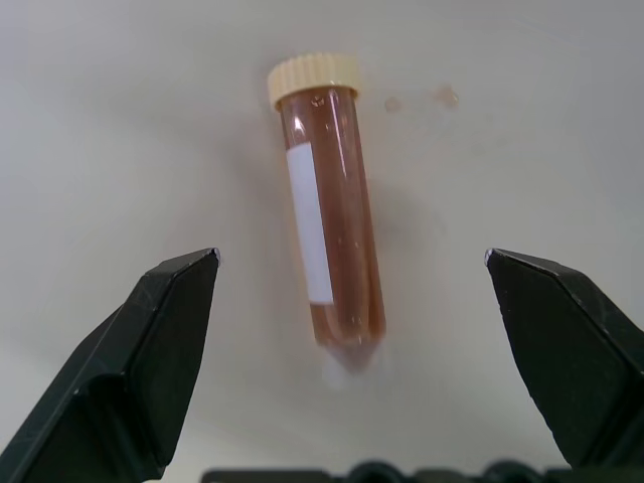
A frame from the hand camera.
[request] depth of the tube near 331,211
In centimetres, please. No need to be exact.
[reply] Roughly 14 cm.
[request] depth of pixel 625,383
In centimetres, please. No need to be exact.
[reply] The depth is 6 cm.
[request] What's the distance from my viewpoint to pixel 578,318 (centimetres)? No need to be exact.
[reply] About 7 cm.
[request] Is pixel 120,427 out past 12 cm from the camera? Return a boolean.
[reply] false
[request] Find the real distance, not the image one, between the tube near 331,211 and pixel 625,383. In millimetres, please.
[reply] ~96 mm
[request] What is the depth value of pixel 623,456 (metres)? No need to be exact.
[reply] Depth: 0.06 m.
